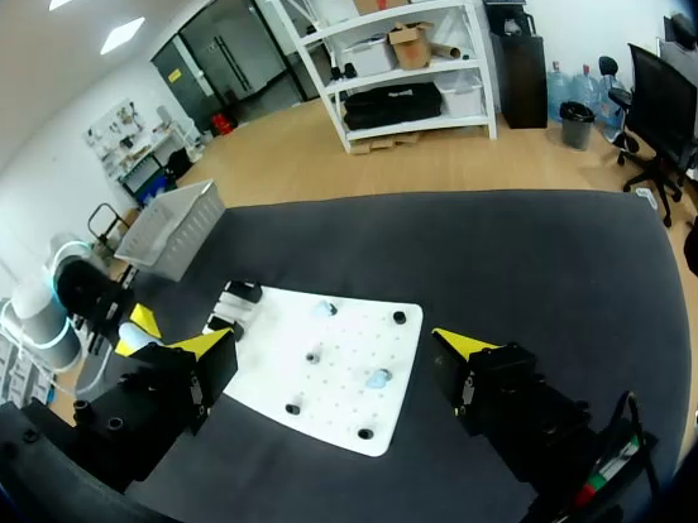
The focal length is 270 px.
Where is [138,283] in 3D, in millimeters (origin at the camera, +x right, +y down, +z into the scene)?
(-551, 71, 544)

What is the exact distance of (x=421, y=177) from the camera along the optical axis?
5.045 feet

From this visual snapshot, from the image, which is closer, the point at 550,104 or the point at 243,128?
the point at 550,104

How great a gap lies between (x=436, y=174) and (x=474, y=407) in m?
1.618

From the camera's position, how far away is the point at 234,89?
3273 mm

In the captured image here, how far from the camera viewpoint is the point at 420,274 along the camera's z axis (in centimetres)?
30.0

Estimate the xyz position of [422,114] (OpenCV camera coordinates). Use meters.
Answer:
(0.531, -1.028, 1.633)

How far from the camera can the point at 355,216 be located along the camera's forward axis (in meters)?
0.400

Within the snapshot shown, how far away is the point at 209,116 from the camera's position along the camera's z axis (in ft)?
12.209

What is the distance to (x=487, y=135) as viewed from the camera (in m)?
1.558

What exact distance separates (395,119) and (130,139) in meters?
4.031

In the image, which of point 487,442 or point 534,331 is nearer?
point 487,442

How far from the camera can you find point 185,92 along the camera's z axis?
333.1 centimetres

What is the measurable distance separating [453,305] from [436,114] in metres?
1.796

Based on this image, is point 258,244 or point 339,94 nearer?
point 258,244

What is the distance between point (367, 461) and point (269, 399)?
127 millimetres

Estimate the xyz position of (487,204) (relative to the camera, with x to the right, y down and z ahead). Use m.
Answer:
(0.188, -0.075, 0.322)

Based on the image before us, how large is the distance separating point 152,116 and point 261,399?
4967mm

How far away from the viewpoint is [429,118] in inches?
64.87

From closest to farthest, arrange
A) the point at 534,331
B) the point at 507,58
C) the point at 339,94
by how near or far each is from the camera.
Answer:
the point at 534,331 < the point at 507,58 < the point at 339,94

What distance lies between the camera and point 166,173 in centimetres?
315.7

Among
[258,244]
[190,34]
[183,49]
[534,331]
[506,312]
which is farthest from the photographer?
[183,49]

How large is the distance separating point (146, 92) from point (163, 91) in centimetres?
37.6
